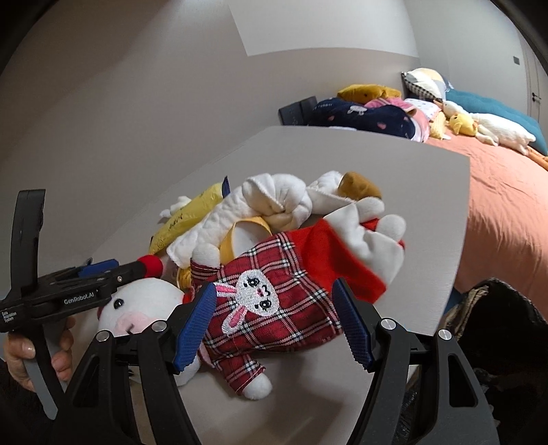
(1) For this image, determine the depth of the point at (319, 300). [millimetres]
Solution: That's 127 mm.
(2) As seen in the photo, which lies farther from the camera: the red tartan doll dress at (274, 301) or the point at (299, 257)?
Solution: The point at (299, 257) sits farther back.
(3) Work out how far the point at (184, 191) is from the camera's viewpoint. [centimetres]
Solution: Maybe 38.4 cm.
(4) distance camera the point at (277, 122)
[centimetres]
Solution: The point at (277, 122) sits about 55.3 cm away.
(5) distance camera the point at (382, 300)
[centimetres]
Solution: 13.5 cm, roughly.
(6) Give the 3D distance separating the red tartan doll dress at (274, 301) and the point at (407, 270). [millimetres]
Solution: Close to 110 mm.
